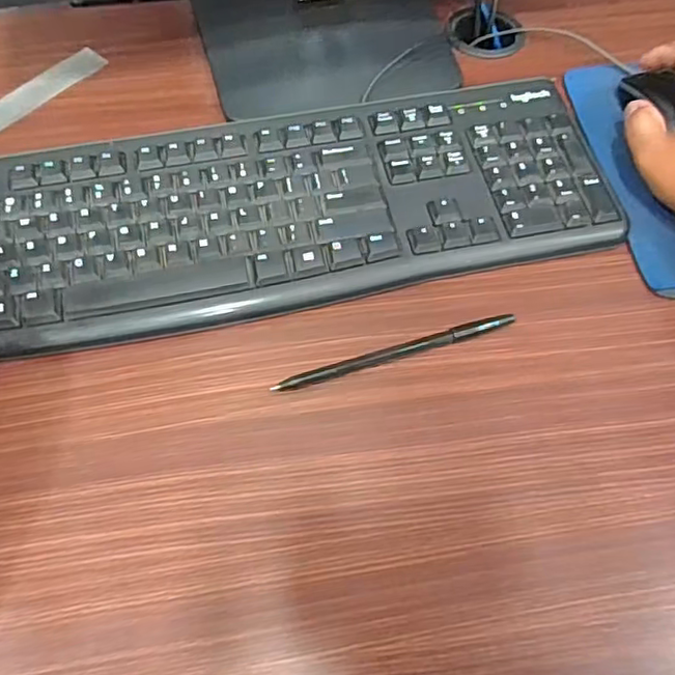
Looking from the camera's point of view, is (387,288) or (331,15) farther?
(331,15)

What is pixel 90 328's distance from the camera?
36.9 centimetres

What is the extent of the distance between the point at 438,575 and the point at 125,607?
15.5 cm

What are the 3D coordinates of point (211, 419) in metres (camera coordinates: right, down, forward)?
(-0.072, 0.046, 0.357)

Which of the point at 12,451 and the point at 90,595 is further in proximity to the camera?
the point at 12,451

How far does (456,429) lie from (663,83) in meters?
0.306

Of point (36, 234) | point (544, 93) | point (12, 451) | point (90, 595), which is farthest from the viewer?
point (544, 93)

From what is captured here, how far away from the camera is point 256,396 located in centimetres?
36.4

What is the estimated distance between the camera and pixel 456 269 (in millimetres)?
397

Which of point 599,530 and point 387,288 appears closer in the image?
point 599,530

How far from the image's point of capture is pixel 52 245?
0.385 meters

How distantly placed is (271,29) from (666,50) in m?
0.292

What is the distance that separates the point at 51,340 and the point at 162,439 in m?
0.089

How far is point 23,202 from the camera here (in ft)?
1.314

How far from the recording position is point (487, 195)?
1.363 ft

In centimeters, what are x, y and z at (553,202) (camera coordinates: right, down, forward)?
(14.1, -8.8, 41.4)

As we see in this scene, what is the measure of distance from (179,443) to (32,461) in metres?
0.081

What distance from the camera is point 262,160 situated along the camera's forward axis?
421mm

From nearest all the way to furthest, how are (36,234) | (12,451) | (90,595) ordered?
(90,595)
(12,451)
(36,234)

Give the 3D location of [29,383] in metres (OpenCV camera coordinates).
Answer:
(-0.179, 0.026, 0.363)

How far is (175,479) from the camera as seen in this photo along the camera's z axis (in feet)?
1.121

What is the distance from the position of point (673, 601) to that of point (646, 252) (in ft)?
0.698

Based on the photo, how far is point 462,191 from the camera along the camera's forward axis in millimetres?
418
